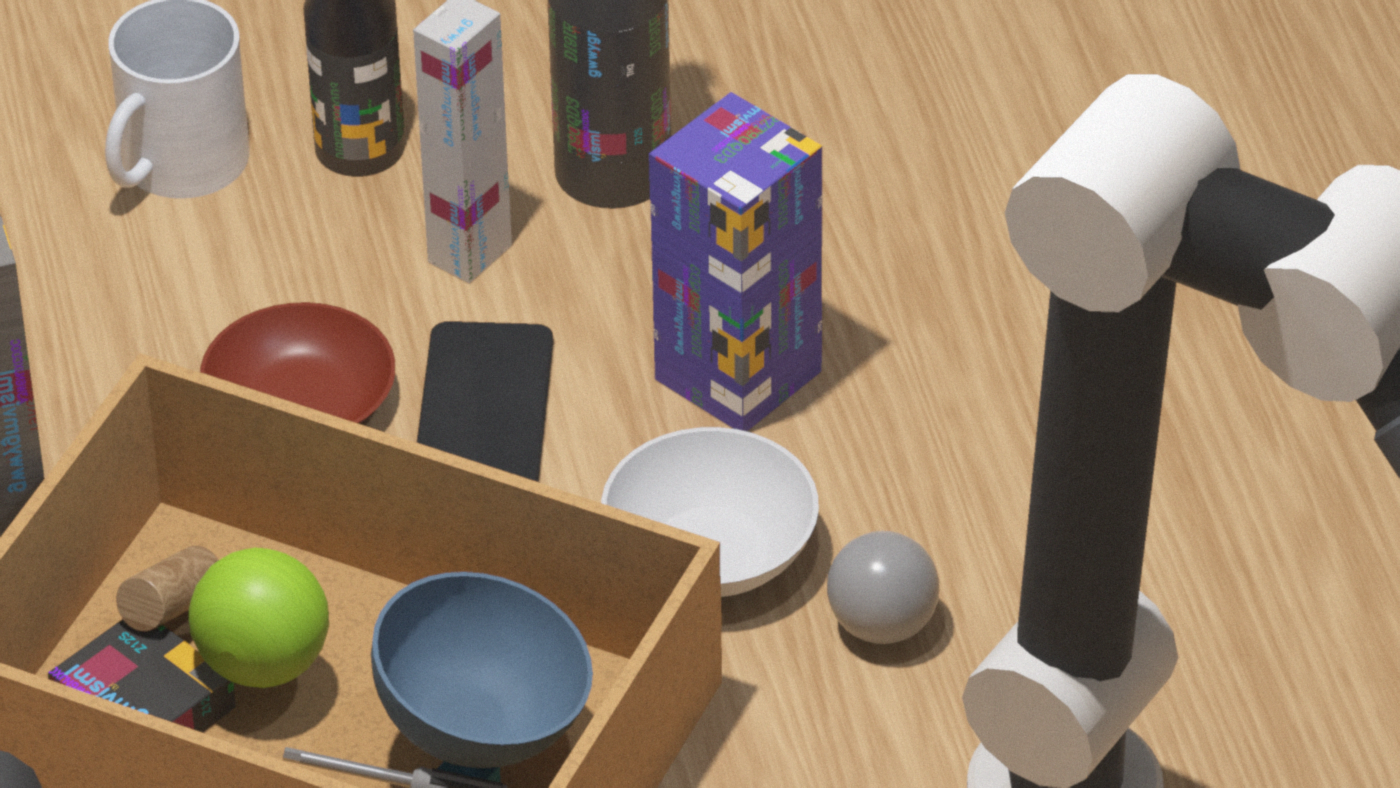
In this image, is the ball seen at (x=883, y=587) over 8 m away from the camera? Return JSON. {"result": false}
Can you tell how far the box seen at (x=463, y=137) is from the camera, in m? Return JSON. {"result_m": 3.50}
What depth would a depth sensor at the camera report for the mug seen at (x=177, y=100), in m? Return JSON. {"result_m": 3.59}
